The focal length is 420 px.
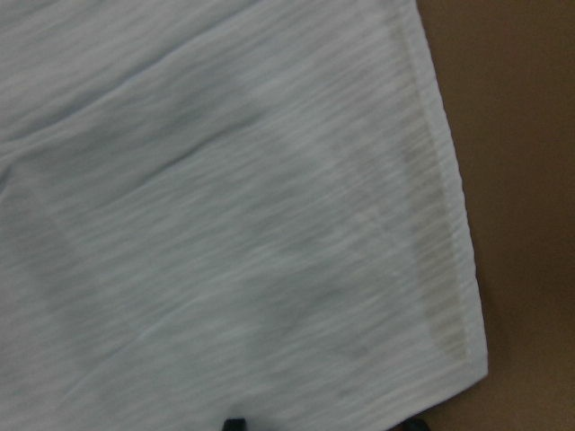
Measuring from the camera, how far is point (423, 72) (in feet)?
0.493

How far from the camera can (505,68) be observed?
15.2 centimetres

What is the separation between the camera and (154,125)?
151 mm

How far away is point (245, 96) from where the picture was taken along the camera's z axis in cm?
15.1

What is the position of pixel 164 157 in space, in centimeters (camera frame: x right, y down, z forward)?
(-4.5, -2.1, 15.1)

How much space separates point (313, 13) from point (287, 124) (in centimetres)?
4.1

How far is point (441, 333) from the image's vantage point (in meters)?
0.150

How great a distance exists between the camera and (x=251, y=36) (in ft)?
0.492

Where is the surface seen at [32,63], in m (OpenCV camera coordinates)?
(-0.093, -0.055, 0.151)

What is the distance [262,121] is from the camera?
0.151 metres

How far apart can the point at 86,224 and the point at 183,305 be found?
0.046 meters

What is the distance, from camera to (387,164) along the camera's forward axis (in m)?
0.150

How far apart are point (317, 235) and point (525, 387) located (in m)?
0.094

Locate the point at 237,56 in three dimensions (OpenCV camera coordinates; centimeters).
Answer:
(-1.8, -5.7, 15.0)

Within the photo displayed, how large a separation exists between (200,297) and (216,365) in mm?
25

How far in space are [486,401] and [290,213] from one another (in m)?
0.099

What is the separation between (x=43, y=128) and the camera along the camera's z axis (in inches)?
5.92

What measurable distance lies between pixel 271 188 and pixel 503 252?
0.287 ft
